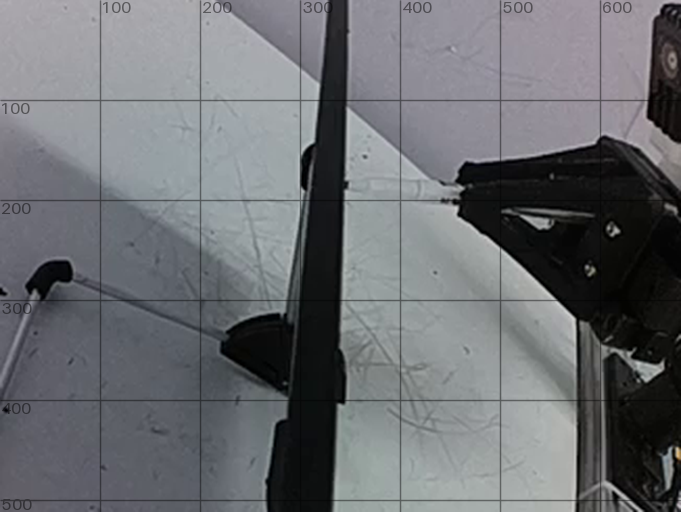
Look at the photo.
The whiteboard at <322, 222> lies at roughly 0.11 m from the camera.
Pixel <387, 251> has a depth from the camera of 0.56 m.
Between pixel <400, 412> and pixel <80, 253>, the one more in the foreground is pixel <80, 253>.
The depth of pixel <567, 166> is 0.30 m.
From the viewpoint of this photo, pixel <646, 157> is 0.32 m away.
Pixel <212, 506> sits 0.29 m from the camera.
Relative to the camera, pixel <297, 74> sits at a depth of 0.70 m.
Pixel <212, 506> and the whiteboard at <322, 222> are 0.22 m apart.
